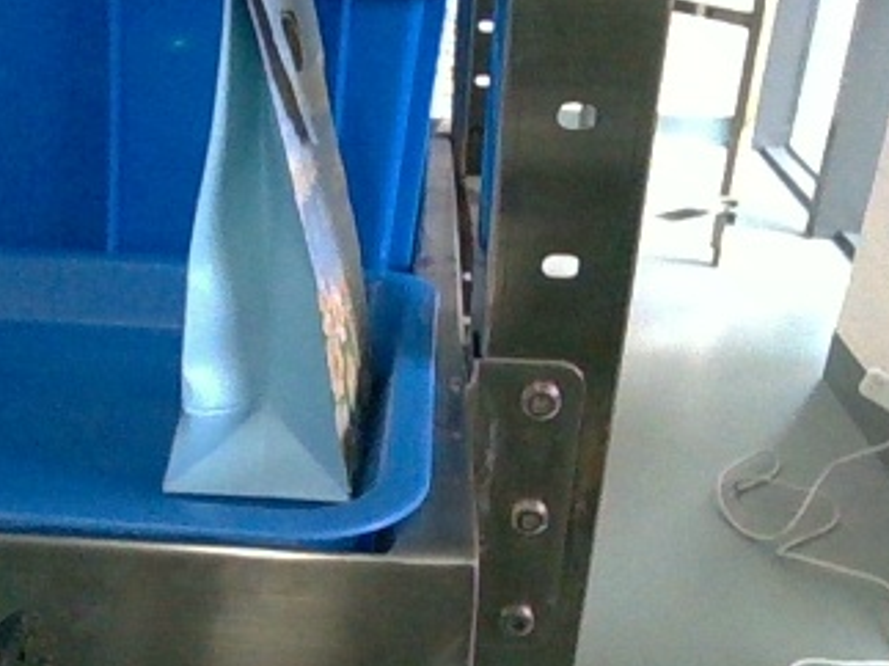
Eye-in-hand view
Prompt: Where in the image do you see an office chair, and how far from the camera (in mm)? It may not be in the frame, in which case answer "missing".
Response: missing

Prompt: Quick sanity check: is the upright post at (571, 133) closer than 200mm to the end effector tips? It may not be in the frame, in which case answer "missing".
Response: No

